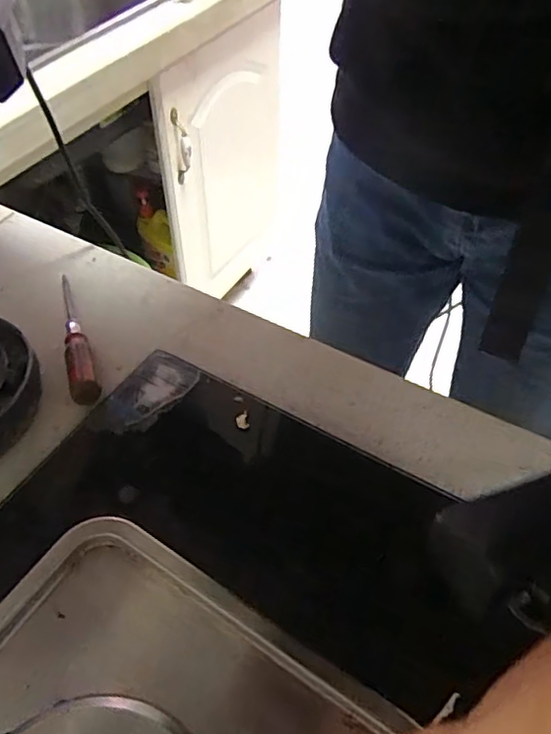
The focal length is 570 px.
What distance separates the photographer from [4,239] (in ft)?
1.729

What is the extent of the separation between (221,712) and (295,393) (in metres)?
0.203

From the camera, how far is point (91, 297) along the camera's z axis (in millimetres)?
468

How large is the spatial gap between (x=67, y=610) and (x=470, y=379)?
46.8 centimetres

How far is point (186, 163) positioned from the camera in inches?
41.47

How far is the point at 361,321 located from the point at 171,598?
14.14 inches

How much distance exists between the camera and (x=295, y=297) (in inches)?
68.61

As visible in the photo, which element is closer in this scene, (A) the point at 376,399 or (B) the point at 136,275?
(A) the point at 376,399

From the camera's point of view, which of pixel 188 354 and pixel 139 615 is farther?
pixel 188 354

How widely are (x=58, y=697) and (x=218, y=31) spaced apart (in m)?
1.077

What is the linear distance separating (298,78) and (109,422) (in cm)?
114.7

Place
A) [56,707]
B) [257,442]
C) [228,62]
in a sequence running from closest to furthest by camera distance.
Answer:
[56,707] < [257,442] < [228,62]

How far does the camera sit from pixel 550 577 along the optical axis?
0.177 m

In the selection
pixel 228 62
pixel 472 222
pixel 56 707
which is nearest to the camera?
pixel 56 707

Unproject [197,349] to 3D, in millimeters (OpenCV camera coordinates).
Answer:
(-61, -13, 428)

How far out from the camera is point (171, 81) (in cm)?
96.6

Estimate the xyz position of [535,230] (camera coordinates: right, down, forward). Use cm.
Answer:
(17.8, -9.5, 42.5)

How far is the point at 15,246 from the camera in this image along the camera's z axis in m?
0.523

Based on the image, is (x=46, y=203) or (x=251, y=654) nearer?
(x=251, y=654)

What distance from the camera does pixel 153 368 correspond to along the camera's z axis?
1.331 feet

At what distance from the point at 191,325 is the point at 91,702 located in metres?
0.264

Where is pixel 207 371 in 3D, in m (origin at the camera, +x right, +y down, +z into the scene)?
(-0.052, 0.003, 0.413)

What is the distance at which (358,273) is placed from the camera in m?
0.569
